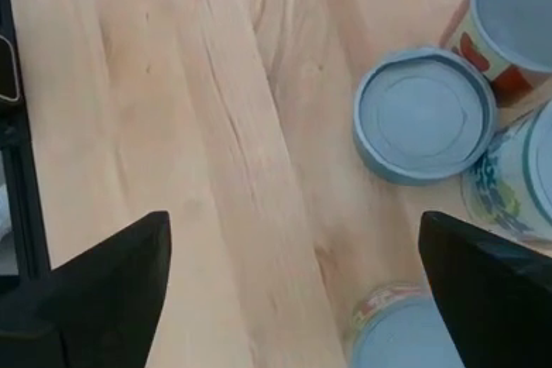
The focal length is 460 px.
If the camera had to dodge the blue-grey lid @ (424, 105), which way should it dodge, right or left?
left
If you stood where the camera is, facing the same way, which way, right or left, would you turn your head to look straight at the blue-grey lid?
right
